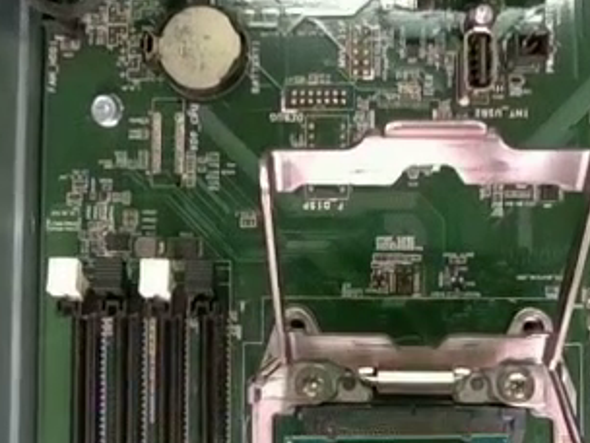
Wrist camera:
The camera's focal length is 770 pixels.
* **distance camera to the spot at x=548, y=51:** 0.174 metres.
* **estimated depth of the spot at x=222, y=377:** 0.184 metres.
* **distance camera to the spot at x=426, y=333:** 0.182 metres.
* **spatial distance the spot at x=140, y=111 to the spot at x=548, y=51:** 0.098 metres.
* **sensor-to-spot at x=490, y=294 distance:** 0.180 metres.
